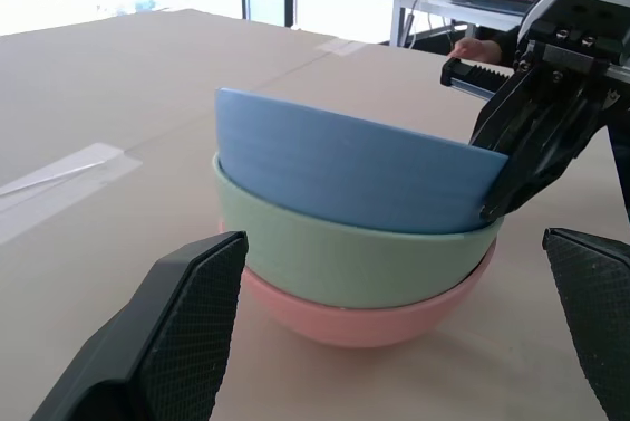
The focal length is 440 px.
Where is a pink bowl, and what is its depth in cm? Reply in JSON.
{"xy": [348, 327], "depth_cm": 18.1}
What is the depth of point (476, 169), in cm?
15.5
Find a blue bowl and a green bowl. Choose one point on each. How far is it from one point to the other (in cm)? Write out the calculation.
Blue bowl: at (320, 164), depth ~ 14.8 cm
Green bowl: at (326, 262), depth ~ 16.5 cm
Difference across the image ~ 3.5 cm
Depth difference = 16.5 - 14.8 = 1.7 cm
Straight-line distance = sqrt(difference across the image**2 + depth difference**2) = sqrt(3.5**2 + 1.7**2) = 3.9 cm
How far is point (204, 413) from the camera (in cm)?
7.5
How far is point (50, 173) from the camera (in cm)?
34.8
